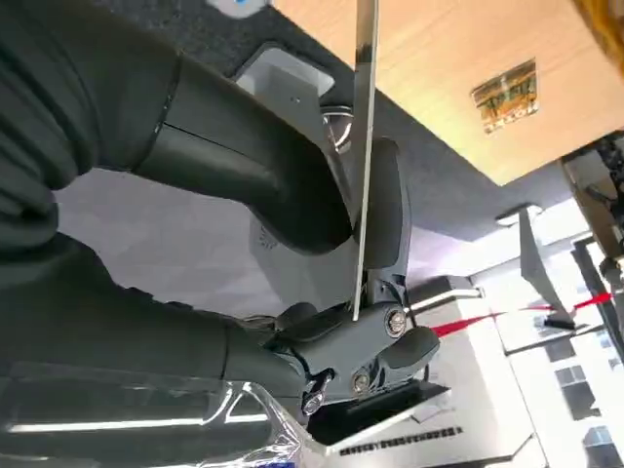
Estimate the true distance between the surface at (x=600, y=58) and the surface at (x=418, y=224). [centimeters] Format: JSON
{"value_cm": 277.9}
distance camera the surface at (x=600, y=58)
[centimeters] Format: JSON
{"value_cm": 33.2}
Need depth of the surface at (x=323, y=299) from the camera. [centimeters] Format: JSON
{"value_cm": 101.8}
How far would I have to move to get from the surface at (x=323, y=299) to the surface at (x=324, y=279) in a straight line? [centimeters] Format: JSON
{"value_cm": 5.6}
Camera distance of the surface at (x=359, y=408)? [centimeters] Format: JSON
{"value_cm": 89.2}
Quick one: depth of the surface at (x=324, y=279)? [centimeters] Format: JSON
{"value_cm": 104.9}
Measured from the camera, is the surface at (x=418, y=224) farther than the surface at (x=336, y=292)? Format: JSON
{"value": true}
What's the camera depth reading for the surface at (x=320, y=265)? [centimeters] Format: JSON
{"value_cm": 105.9}
